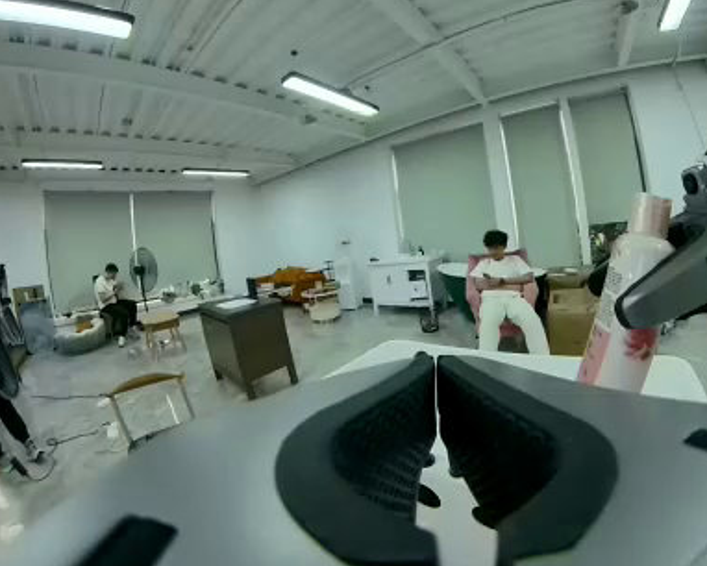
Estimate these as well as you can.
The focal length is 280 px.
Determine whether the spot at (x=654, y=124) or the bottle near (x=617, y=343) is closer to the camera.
The bottle near (x=617, y=343) is closer to the camera.
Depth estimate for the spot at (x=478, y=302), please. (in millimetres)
Depth: 2198 mm.
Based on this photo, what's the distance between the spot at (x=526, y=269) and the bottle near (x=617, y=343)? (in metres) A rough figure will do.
About 2.44 m, straight-line.
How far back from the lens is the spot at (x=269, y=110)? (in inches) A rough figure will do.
108 in.
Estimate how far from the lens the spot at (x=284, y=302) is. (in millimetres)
5553 mm or so.
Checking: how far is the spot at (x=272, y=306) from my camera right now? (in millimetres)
Approximately 2346 mm.
